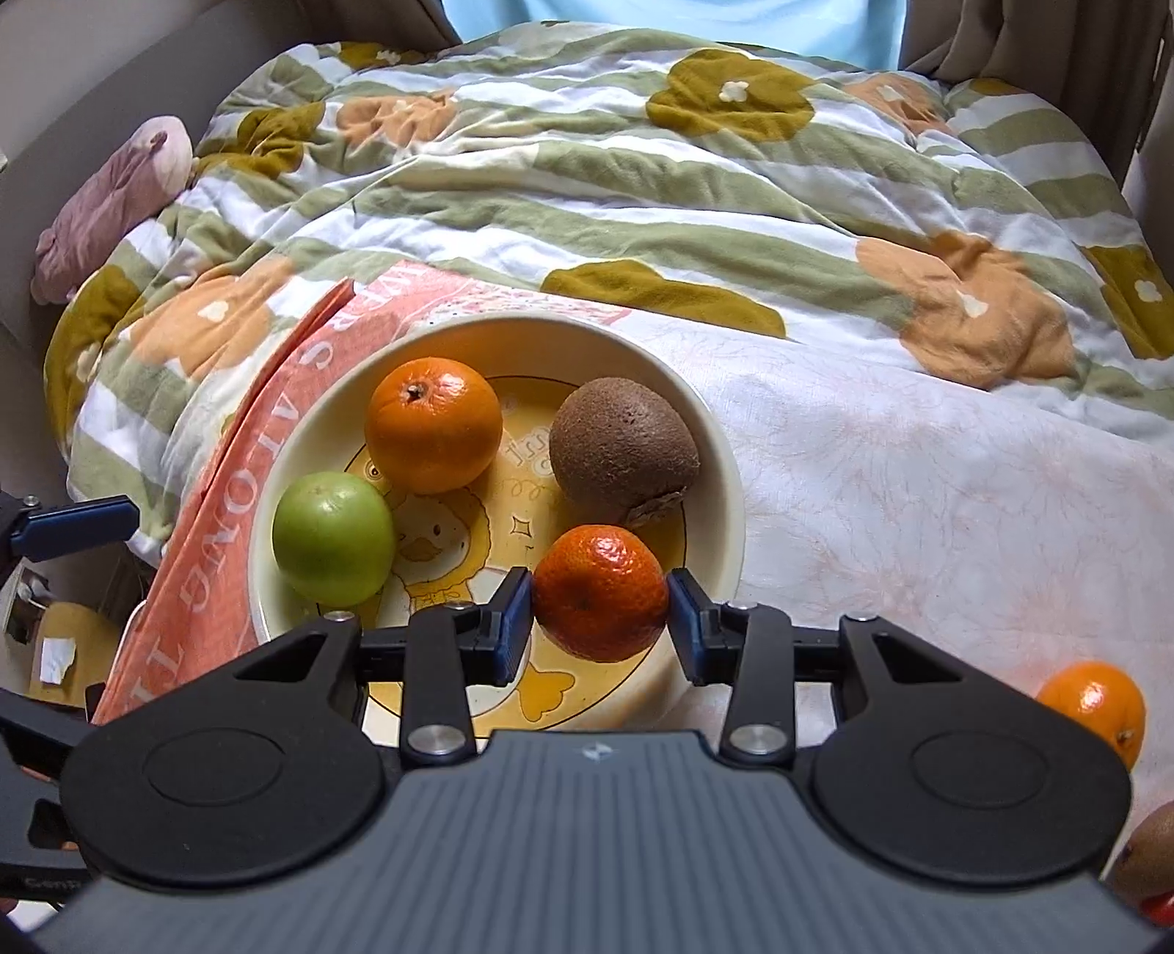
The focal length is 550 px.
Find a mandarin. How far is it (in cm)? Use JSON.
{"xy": [434, 415], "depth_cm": 20.0}
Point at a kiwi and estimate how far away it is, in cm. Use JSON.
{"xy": [625, 461], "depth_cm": 18.6}
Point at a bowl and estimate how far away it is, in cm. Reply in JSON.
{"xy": [462, 538], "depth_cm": 21.9}
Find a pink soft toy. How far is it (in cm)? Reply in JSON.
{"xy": [165, 160], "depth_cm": 61.5}
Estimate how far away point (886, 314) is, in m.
0.47
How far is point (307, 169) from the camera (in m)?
0.75
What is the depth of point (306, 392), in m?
0.28
